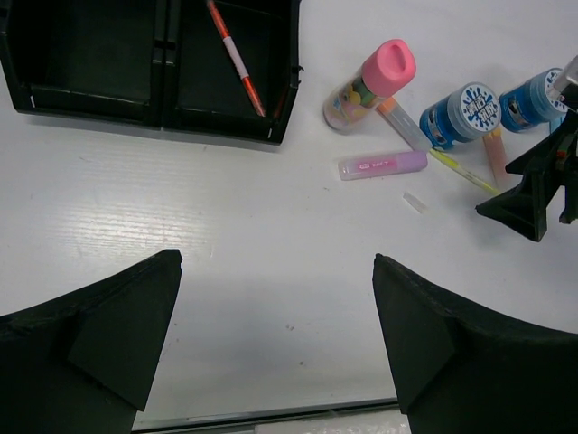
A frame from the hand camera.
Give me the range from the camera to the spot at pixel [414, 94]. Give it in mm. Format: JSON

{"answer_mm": 468}

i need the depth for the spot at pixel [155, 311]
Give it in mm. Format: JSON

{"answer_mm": 123}

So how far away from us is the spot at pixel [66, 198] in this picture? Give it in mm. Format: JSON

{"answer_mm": 330}

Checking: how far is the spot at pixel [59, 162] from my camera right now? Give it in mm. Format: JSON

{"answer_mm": 331}

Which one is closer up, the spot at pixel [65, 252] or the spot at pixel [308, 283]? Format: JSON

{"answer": "spot at pixel [65, 252]"}

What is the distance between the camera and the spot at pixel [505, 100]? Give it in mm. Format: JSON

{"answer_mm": 500}

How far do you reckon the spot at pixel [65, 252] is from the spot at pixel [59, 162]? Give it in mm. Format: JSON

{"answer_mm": 86}

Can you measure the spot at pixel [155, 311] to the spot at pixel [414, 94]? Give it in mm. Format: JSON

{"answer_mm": 452}

